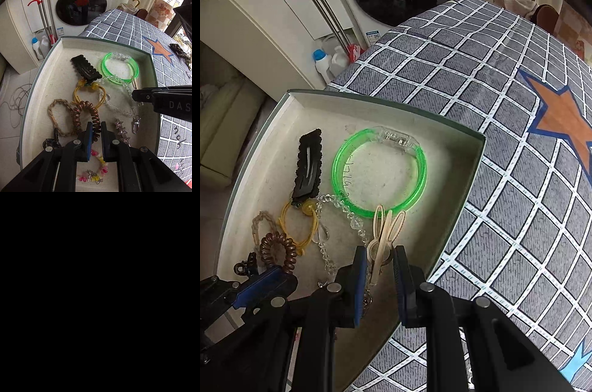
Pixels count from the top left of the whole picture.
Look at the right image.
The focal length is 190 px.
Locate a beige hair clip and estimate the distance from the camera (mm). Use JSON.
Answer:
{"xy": [388, 229], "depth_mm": 131}

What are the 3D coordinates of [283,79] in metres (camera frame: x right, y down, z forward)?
(-0.527, -0.584, 0.648)

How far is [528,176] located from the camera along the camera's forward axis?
0.136 metres

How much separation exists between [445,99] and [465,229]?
12.5 centimetres

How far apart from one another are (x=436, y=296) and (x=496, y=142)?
13.9cm

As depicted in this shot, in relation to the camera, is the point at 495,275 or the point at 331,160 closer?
the point at 495,275

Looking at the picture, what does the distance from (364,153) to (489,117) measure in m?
0.125

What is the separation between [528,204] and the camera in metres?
0.131

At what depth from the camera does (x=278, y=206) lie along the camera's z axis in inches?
6.60

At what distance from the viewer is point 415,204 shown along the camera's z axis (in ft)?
0.470

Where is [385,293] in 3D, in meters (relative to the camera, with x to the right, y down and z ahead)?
(-0.007, 0.077, 0.132)

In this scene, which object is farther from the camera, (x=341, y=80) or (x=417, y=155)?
(x=341, y=80)

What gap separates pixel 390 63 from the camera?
0.185 metres

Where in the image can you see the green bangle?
[380,172]

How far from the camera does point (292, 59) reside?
1.829 ft

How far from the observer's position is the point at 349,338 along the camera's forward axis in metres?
0.128

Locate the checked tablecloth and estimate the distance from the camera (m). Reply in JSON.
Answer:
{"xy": [518, 196], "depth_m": 0.134}

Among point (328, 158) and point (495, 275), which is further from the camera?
point (328, 158)

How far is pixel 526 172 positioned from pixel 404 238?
12.4 centimetres

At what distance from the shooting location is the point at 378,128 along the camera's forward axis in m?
0.148
